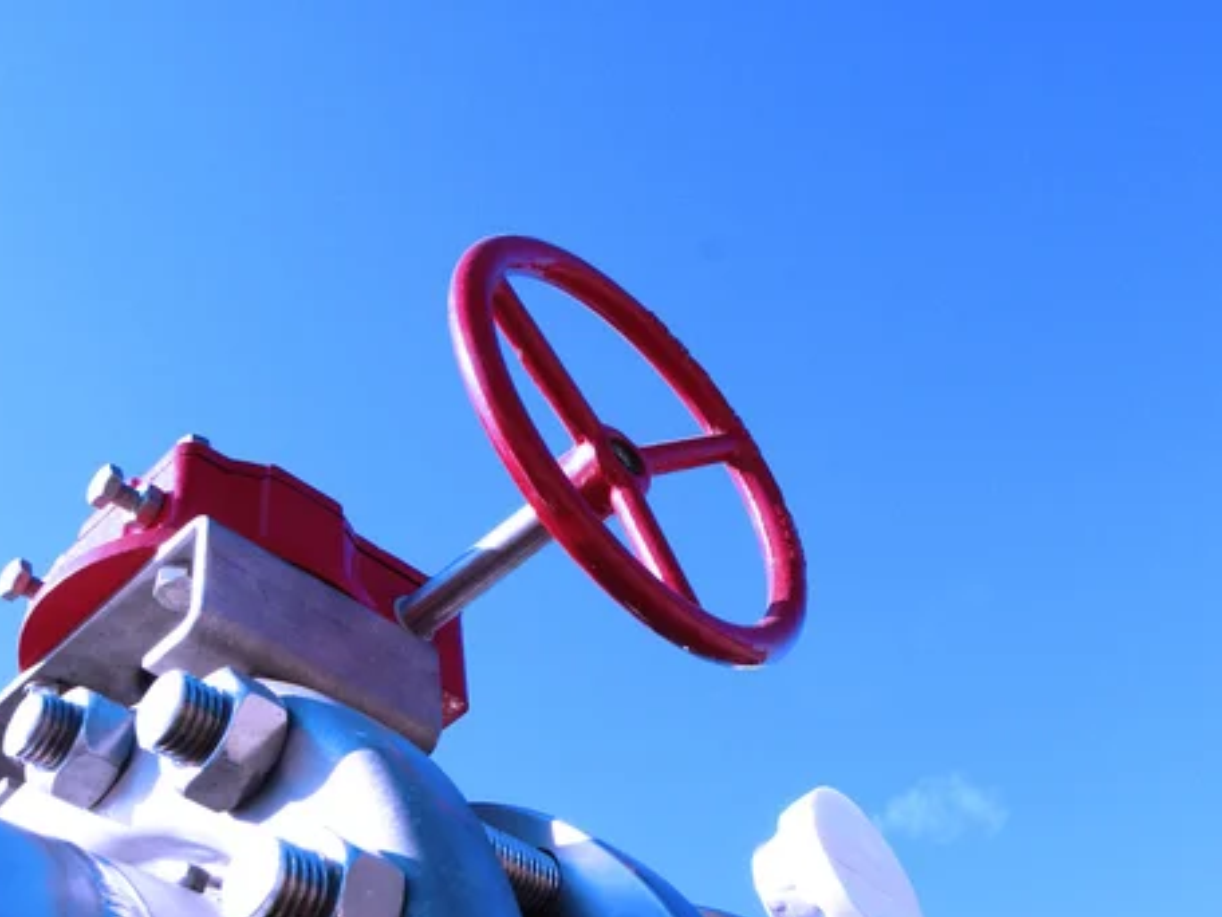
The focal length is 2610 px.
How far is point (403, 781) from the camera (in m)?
0.648
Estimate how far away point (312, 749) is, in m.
0.668
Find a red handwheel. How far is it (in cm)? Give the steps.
Location: (617, 457)
Endpoints: (467, 253), (773, 655)
Apparent span = √((773 - 467)² + (655 - 253)²) = 505 px
Actual span ≈ 18.4 cm
Distance = focal length · actual span / apparent span = 2610 · 18.4 / 505 = 95.1 cm
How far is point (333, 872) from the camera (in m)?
0.613
